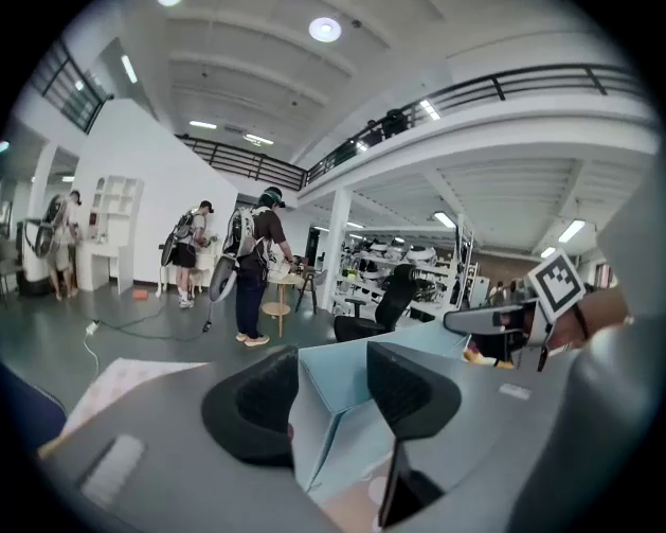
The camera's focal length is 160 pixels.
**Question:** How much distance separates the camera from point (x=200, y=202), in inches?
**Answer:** Around 90.2 in.

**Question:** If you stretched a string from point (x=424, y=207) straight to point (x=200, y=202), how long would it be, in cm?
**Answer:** Around 473.1 cm.

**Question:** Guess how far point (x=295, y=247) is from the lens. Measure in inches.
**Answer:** Around 243.0 in.

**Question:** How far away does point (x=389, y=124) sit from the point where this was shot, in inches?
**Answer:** Around 86.1 in.

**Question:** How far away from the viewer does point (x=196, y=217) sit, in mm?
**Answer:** Around 1934 mm.

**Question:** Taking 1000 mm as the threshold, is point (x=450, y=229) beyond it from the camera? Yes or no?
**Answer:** Yes.

